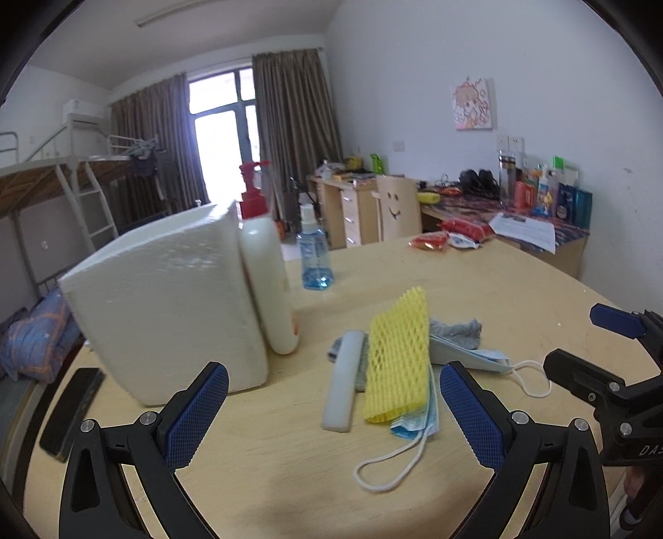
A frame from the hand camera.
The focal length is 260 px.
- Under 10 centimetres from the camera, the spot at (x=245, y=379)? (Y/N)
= N
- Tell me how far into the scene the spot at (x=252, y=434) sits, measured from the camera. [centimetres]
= 18.3
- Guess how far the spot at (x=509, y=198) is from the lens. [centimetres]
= 84.5
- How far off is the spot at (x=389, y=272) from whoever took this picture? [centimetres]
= 42.0
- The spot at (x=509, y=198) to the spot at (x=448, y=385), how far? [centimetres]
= 110.8
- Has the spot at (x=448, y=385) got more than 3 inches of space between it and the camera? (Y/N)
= Y
